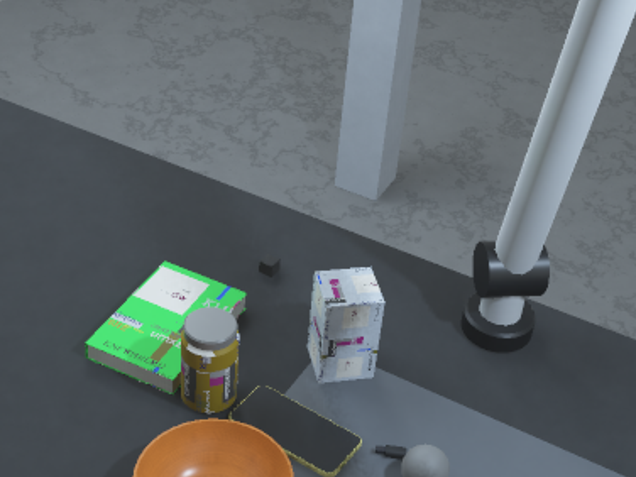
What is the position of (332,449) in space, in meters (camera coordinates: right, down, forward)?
(0.017, 0.255, 1.417)

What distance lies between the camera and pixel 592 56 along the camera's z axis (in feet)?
4.061

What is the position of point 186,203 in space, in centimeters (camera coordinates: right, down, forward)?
(-19.8, -5.2, 178.9)

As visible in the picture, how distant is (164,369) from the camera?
147.5cm

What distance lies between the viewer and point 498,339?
156.5 cm

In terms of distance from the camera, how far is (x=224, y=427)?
1376 millimetres

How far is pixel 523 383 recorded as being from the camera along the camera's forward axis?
1.542m

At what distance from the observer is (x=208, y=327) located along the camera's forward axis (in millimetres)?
1401

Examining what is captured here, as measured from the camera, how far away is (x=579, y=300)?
2813 millimetres

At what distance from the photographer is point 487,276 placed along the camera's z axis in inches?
59.66

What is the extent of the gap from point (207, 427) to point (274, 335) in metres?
0.234

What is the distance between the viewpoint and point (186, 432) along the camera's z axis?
4.490 ft

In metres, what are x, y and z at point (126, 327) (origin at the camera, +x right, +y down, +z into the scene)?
(-0.249, 0.115, 1.529)
